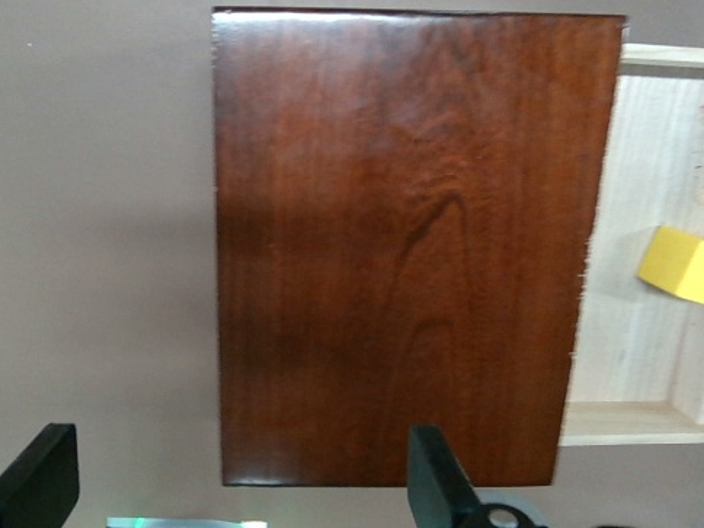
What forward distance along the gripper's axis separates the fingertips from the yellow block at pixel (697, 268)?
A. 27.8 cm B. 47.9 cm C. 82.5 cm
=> A. 27.8 cm
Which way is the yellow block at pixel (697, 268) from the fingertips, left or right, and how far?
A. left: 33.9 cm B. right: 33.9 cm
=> B. right: 33.9 cm
